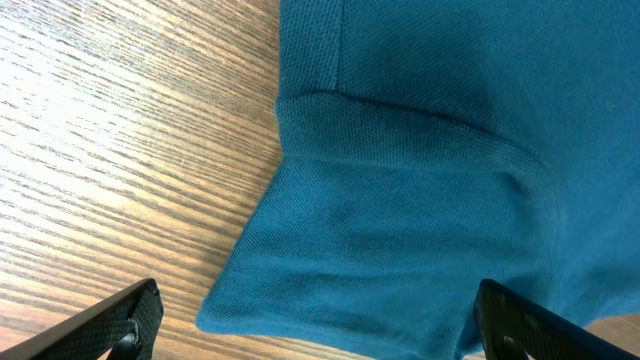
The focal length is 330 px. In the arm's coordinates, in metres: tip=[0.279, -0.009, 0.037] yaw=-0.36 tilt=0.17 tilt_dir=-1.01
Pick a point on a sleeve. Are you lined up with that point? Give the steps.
Sleeve: pixel (380, 240)
Going straight down, the gripper lands at: (303, 201)
Error right in the image ≈ 0.036 m
Error up in the image ≈ -0.027 m
Image right, in the arm's axes = (cos(yaw), sin(yaw)) = (cos(-0.36), sin(-0.36)) = (0.936, -0.352)
Image up, in the arm's axes = (-sin(yaw), cos(yaw)) = (0.352, 0.936)
Move = error right * image right + error up * image up = 0.036 * (0.936, -0.352) + (-0.027) * (0.352, 0.936) = (0.024, -0.038) m
New position = tip + move = (0.279, -0.009) + (0.024, -0.038) = (0.303, -0.047) m
Distance to move = sqrt(0.024^2 + (-0.038)^2) = 0.045 m
Lined up (within 0.02 m)? 0.045 >= 0.02, so no
